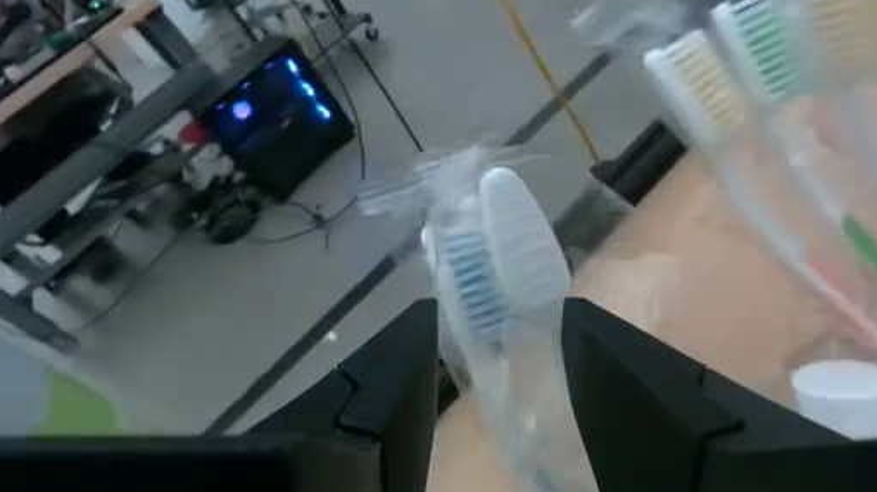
**How far are the pincers' tips from the brush seen at (687, 69) (inches)? Round it.**
3 in

**Does the white cap seen at (845, 389) lie closer than 2.7 in to the tips of the claw? Write 1 for yes and 0 for no.**
0

